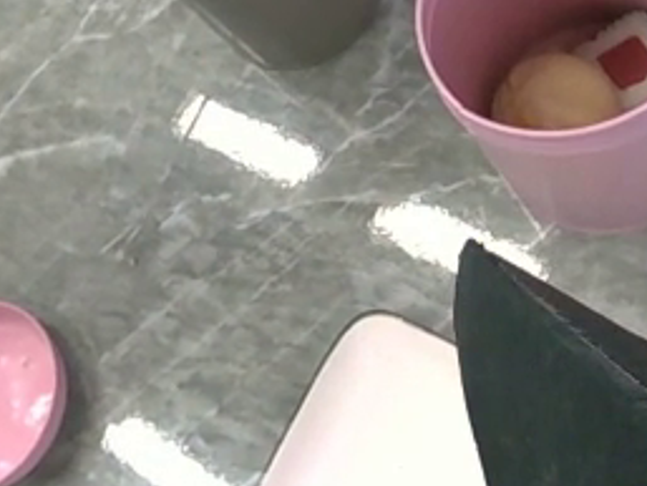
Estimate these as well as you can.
### Please report the distance between the lens and the red-centred sushi roll near (628, 59).
467mm

### Compute the depth of the point at (328, 464) in camera coordinates.
485mm

### Kindly provide the distance between the pink plastic cup near (610, 177) and the pale round ball near (540, 89).
73mm

### From this vantage point, how far off is the pale round ball near (540, 89)?
455mm

